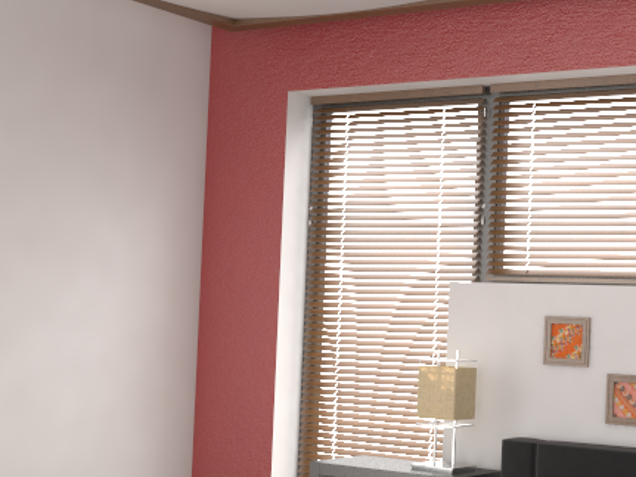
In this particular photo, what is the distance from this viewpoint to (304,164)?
21.2 ft

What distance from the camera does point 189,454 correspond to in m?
6.51

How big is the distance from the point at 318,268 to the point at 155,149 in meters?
0.96

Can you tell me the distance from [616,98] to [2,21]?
2600 mm

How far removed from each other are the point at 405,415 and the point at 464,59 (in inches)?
64.5

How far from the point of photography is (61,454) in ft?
19.1

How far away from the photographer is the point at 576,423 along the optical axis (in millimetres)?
5212

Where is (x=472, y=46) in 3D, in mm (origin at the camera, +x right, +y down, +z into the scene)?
(681, -840, 5747)

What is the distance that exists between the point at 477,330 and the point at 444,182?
2.79 ft

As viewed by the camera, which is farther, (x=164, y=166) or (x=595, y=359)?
(x=164, y=166)

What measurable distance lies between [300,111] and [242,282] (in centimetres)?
88

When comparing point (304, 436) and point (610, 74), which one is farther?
point (304, 436)

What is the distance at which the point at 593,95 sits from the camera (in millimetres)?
5570

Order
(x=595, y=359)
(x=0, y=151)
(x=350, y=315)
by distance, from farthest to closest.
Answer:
(x=350, y=315), (x=0, y=151), (x=595, y=359)

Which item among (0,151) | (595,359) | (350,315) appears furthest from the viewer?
(350,315)

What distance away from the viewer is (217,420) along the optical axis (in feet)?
21.2

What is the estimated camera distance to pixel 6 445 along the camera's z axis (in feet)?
18.3

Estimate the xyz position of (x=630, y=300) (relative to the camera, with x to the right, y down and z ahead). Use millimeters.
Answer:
(1239, 245, 5116)

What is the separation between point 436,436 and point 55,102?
2203mm

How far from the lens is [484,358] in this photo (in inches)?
216

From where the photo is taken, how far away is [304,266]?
21.2 feet

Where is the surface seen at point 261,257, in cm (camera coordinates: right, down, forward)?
(-27, 9, 636)
